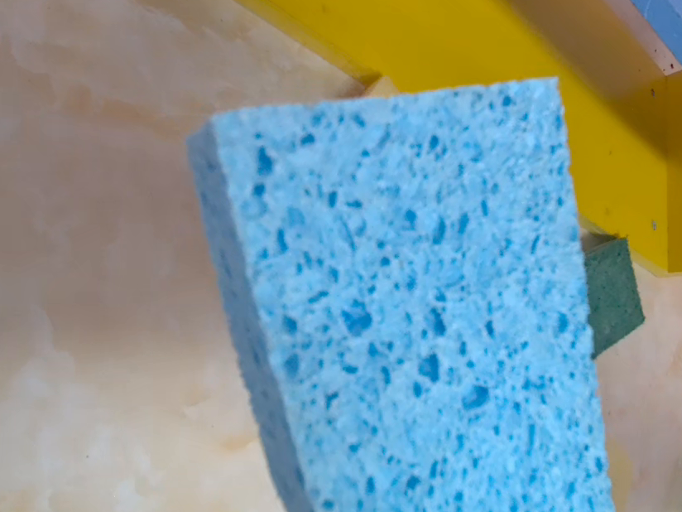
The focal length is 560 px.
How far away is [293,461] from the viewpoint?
3.15 inches

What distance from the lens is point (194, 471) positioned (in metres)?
0.226

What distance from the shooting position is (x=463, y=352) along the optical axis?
0.093m

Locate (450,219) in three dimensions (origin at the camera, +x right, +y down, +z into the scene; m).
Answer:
(0.018, -0.005, 0.092)

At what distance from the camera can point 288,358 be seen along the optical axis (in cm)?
7.8

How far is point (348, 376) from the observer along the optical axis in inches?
3.24

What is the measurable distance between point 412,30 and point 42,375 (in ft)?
0.832

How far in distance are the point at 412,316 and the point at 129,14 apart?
8.18 inches

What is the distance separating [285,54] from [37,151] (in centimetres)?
12.5

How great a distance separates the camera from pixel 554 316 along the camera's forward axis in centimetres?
10.4

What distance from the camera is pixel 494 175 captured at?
9.7cm

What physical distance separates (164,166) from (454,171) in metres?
0.174

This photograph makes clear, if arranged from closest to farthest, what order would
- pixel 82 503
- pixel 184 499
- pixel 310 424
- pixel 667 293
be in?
1. pixel 310 424
2. pixel 82 503
3. pixel 184 499
4. pixel 667 293

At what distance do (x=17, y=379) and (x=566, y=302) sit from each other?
181 millimetres

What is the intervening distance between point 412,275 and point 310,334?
0.019m

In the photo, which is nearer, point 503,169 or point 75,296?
point 503,169

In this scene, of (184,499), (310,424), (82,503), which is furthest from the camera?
(184,499)

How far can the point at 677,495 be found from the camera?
488 mm

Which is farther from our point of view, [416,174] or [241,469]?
[241,469]

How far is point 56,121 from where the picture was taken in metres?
0.218

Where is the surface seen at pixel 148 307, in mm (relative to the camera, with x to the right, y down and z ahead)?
(-76, 20, 226)

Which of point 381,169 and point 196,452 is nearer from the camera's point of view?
point 381,169

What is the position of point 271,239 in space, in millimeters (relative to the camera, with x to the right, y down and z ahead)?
(-9, -2, 78)
